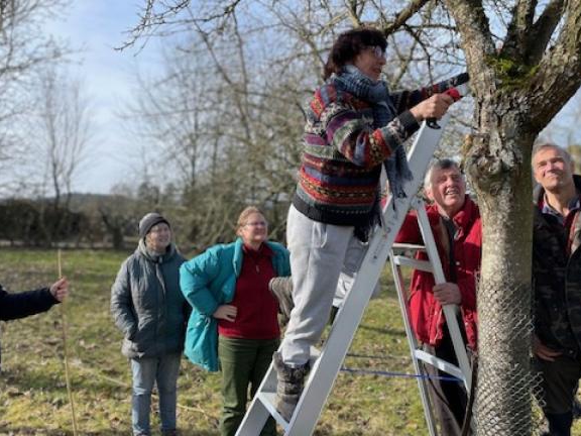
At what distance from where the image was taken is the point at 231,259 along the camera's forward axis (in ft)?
14.0

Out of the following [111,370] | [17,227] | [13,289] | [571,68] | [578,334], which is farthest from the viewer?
[17,227]

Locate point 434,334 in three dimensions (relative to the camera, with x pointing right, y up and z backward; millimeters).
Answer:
(798, -648, -3333)

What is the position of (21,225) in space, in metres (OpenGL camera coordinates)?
(-10.83, -0.31, -23.65)

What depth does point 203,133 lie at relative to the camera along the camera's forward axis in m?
13.0

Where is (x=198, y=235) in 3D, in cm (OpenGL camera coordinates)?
(-229, -44, -1466)

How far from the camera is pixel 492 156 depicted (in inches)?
96.7

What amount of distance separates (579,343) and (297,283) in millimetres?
1510

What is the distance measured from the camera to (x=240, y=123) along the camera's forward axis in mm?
12169

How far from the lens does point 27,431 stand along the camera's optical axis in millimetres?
4769

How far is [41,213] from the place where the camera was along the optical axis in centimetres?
2409

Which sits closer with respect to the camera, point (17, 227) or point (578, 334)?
point (578, 334)

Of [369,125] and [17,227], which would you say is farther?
[17,227]

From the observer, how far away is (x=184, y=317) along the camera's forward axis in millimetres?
4726

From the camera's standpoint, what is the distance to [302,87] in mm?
10058

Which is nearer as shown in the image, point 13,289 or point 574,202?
point 574,202

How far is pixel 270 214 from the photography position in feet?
39.8

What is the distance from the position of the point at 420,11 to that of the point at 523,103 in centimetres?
242

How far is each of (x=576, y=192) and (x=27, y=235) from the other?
23878 mm

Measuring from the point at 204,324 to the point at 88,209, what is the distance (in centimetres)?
2237

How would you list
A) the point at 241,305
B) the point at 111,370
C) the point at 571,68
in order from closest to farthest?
the point at 571,68, the point at 241,305, the point at 111,370

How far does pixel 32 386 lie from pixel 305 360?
4.39m

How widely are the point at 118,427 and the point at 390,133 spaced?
148 inches
